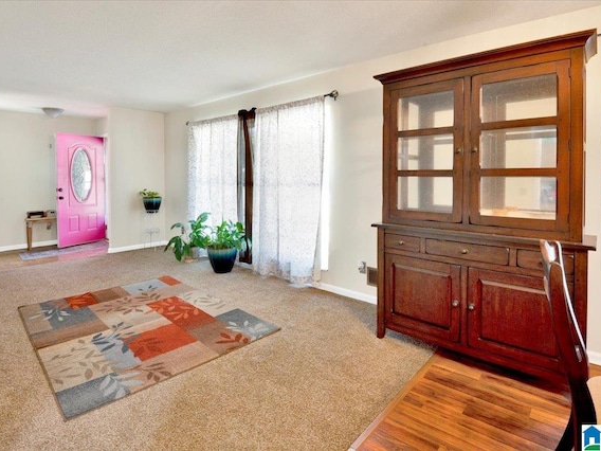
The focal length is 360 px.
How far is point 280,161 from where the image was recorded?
441cm

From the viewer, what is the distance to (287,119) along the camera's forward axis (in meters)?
4.30

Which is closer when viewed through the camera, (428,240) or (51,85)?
(428,240)

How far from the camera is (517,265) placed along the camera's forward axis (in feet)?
6.99

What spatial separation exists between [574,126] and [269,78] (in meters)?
3.19

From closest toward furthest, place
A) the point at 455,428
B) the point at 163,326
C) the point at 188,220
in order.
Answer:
the point at 455,428 < the point at 163,326 < the point at 188,220

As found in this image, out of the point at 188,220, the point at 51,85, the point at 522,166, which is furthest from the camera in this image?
the point at 188,220

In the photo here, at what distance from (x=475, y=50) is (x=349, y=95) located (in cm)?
124

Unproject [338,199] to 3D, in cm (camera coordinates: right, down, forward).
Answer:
(41, -28, 392)

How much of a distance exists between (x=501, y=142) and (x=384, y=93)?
0.91 metres

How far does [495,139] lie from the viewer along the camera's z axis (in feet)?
7.43

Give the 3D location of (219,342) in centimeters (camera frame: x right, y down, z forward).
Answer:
(-63, 91, 282)

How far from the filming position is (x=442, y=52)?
10.1 feet

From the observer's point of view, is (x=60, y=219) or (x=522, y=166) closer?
(x=522, y=166)

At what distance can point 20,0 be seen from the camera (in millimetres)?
2450

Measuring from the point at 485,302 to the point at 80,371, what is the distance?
8.76ft

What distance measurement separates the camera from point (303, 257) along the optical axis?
4208 millimetres

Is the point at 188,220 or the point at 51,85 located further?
the point at 188,220

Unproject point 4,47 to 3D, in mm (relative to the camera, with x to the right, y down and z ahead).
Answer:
(-2625, -1585, 3284)

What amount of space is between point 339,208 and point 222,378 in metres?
2.18

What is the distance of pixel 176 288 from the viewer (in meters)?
4.21

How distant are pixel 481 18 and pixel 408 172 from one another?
125 centimetres

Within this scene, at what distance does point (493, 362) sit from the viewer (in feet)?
7.48
